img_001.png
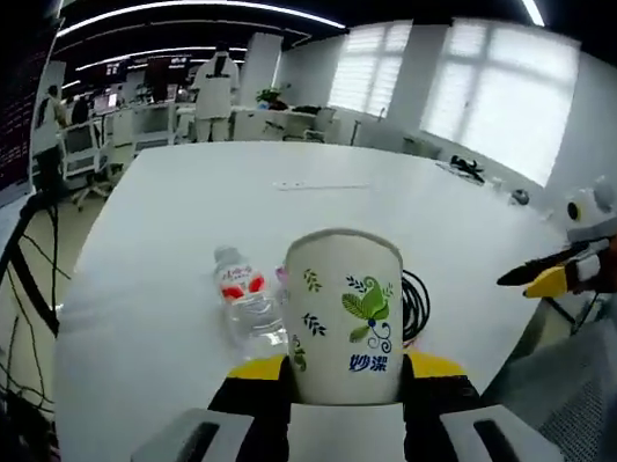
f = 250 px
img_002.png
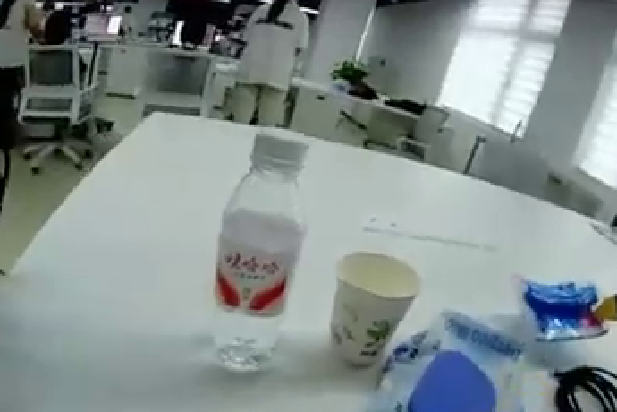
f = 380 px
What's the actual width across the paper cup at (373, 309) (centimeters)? 5.8
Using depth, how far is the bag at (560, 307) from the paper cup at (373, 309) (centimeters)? 27.1
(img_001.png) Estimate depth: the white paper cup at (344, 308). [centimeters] 10.1
